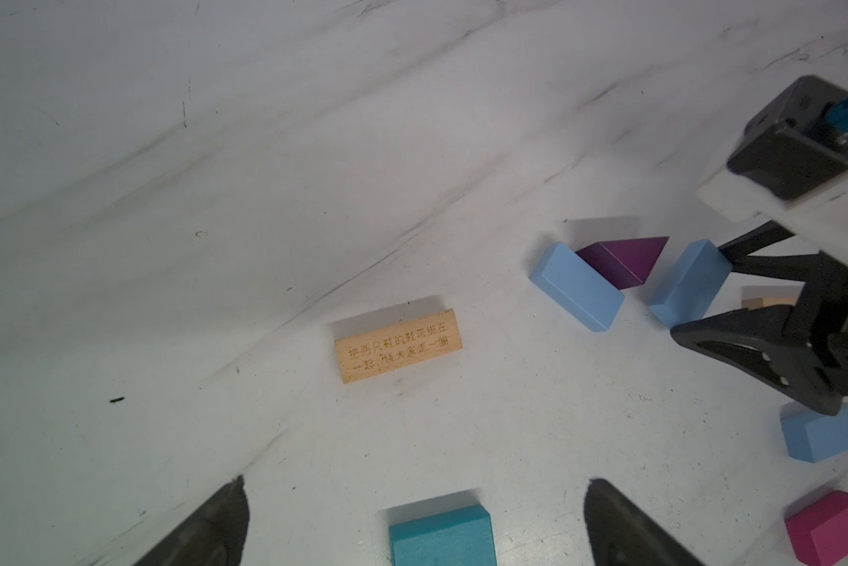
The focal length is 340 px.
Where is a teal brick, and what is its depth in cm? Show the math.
Location: (441, 549)
Opposite edges: (392, 562), (493, 537)
Apparent size = √((493 - 392)² + (562 - 537)²) = 104 px
Actual size ≈ 6.0 cm
Distance = focal length · actual size / apparent size = 340 · 6.0 / 104 = 19.6 cm
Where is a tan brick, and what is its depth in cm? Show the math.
Location: (399, 346)
Opposite edges: (338, 363), (459, 329)
Apparent size = √((459 - 338)² + (363 - 329)²) = 126 px
Actual size ≈ 7.4 cm
Distance = focal length · actual size / apparent size = 340 · 7.4 / 126 = 20.0 cm
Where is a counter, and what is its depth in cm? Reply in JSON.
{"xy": [117, 261], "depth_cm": 18.7}
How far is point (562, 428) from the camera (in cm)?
22.8
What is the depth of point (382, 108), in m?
0.228
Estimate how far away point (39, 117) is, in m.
0.187
